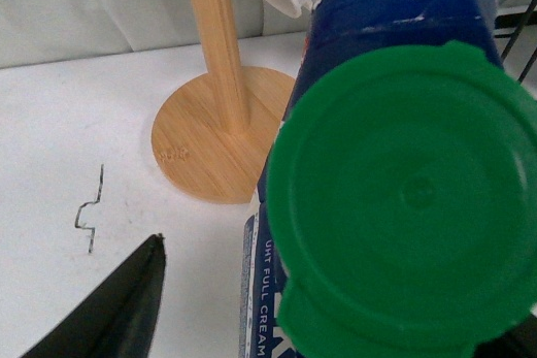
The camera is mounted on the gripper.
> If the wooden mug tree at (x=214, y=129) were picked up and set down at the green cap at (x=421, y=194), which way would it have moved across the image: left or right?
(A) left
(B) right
(B)
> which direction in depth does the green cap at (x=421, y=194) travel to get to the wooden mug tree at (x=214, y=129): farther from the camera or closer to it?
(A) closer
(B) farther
(B)
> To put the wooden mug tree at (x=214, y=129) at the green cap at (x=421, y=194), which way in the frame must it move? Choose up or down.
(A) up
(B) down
(B)
